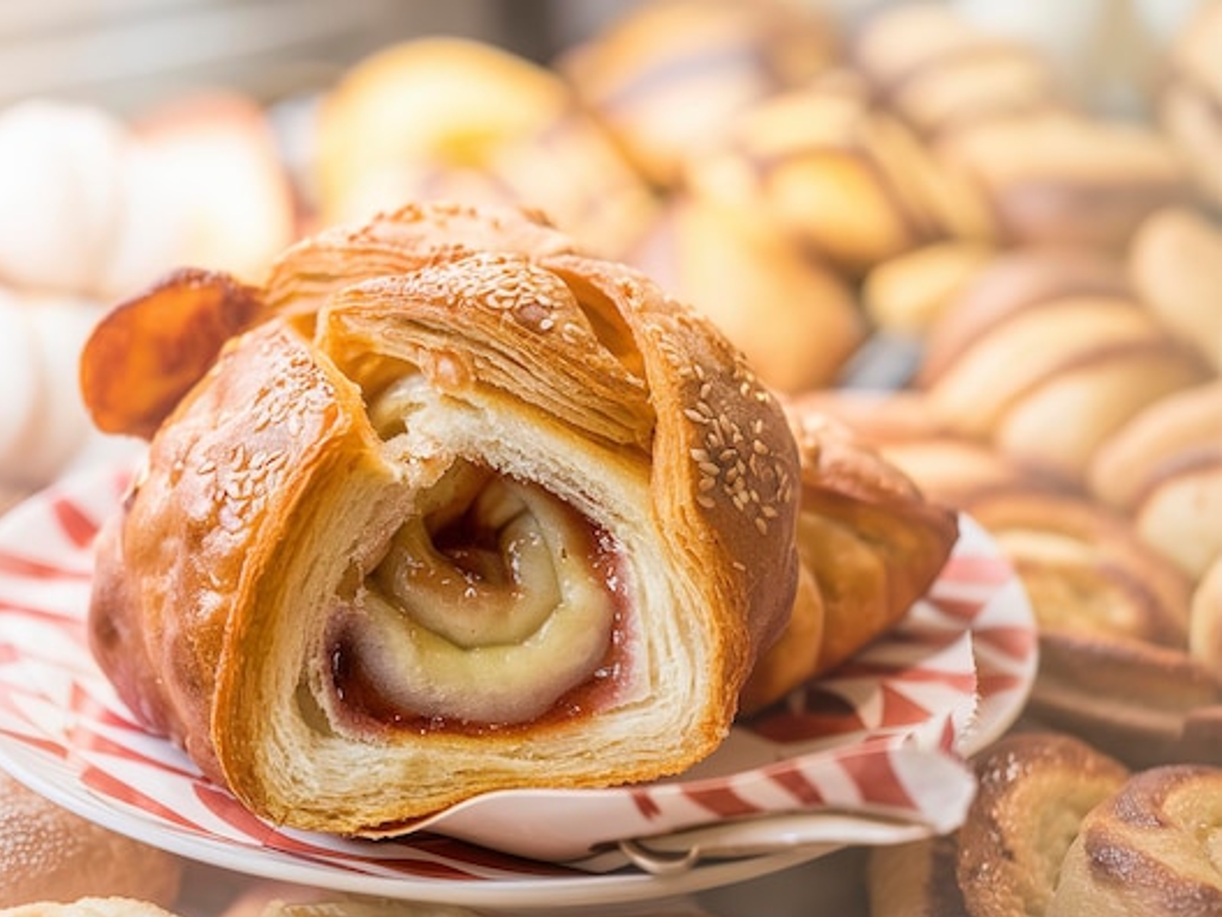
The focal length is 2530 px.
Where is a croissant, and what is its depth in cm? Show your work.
Position in the image: (436, 519)
Edge pixels: (116, 519), (790, 526)
Span in the image = √((790 − 116)² + (526 − 519)²) = 674 px
Physical span ≈ 9.5 cm
Depth = focal length × physical span ÷ span in the image = 2530 × 9.5 ÷ 674 = 35.7 cm
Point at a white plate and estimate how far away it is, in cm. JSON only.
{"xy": [473, 841], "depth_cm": 36.2}
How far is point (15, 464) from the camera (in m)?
0.50
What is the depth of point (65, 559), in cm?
44.1
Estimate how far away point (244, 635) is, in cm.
34.5
